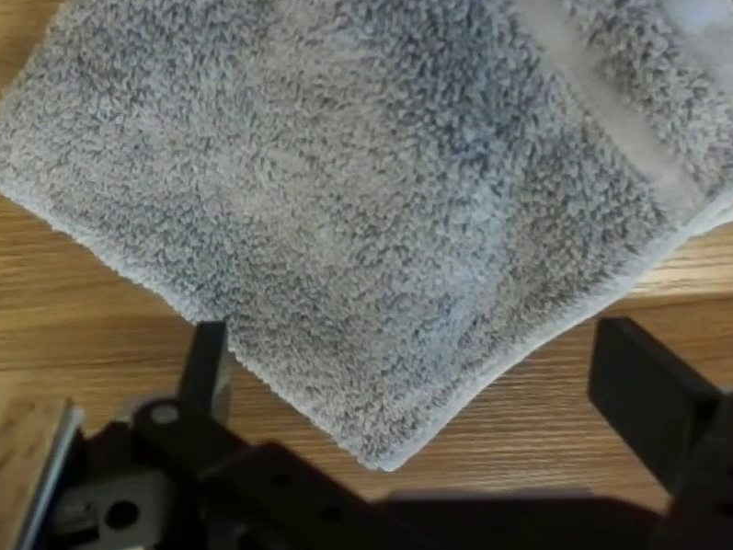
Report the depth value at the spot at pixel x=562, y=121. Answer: The camera sees the spot at pixel x=562, y=121 at a depth of 18.7 centimeters.
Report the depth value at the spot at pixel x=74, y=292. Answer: The camera sees the spot at pixel x=74, y=292 at a depth of 22.4 centimeters.
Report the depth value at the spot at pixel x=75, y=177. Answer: The camera sees the spot at pixel x=75, y=177 at a depth of 19.0 centimeters.
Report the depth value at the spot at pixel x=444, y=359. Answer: The camera sees the spot at pixel x=444, y=359 at a depth of 23.3 centimeters.
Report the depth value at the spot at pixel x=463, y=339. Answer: The camera sees the spot at pixel x=463, y=339 at a depth of 22.9 centimeters.
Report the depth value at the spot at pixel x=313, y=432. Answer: The camera sees the spot at pixel x=313, y=432 at a depth of 26.3 centimeters.
